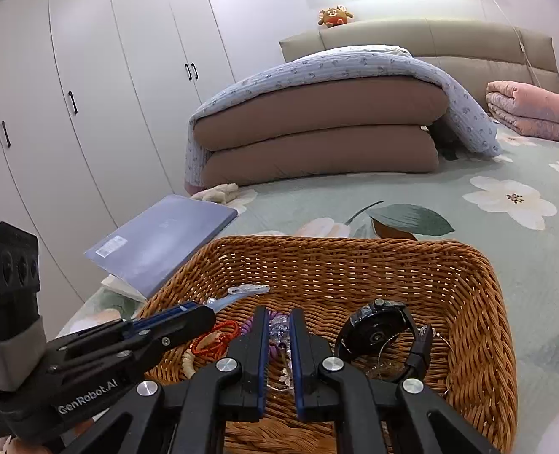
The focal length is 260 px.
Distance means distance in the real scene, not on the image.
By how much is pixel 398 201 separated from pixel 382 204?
0.098ft

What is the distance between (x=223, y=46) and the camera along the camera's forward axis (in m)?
1.704

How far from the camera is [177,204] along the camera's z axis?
524 millimetres

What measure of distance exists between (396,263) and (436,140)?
590mm

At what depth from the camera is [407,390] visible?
0.060 metres

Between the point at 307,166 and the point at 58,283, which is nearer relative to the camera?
the point at 307,166

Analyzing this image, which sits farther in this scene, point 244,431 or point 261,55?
point 261,55

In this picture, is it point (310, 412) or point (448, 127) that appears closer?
point (310, 412)

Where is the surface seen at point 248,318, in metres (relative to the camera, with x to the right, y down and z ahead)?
(-0.031, 0.090, 0.243)

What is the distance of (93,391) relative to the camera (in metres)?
0.070

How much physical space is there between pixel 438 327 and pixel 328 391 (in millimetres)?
163

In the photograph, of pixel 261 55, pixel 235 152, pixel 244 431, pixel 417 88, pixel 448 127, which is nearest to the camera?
pixel 244 431

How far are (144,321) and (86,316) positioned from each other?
334 millimetres

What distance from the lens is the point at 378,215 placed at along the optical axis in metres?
0.385

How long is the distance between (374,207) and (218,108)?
17.92 inches

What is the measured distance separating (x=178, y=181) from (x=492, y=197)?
4.758 ft

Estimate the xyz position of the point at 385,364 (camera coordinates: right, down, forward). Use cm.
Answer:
(7.9, 9.9, 15.8)

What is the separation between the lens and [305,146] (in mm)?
568

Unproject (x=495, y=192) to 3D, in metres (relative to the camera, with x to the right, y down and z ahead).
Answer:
(0.394, -0.074, 0.348)

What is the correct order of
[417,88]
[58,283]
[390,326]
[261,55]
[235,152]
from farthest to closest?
[261,55]
[58,283]
[235,152]
[417,88]
[390,326]

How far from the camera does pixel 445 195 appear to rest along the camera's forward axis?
0.384 metres

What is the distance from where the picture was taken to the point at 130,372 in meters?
0.091

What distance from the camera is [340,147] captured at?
21.19 inches
